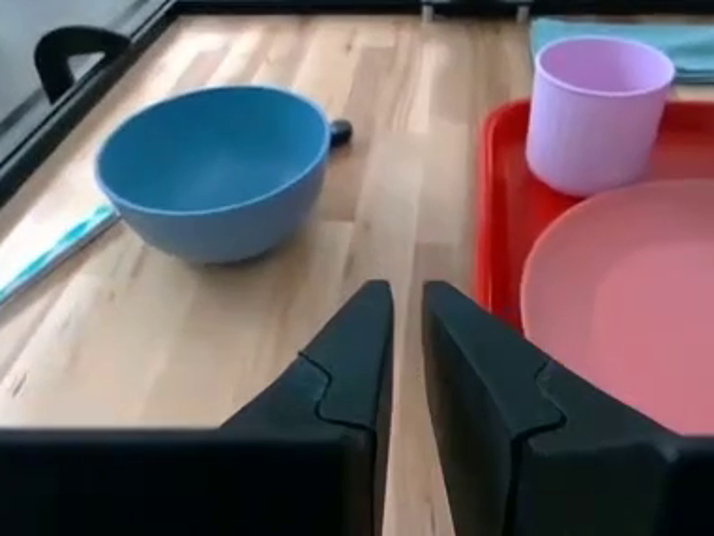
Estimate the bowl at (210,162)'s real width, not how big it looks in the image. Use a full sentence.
The width of the bowl at (210,162) is 14.2 centimeters.

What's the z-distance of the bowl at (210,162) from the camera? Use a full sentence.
The range from the camera to the bowl at (210,162) is 45.9 centimeters.

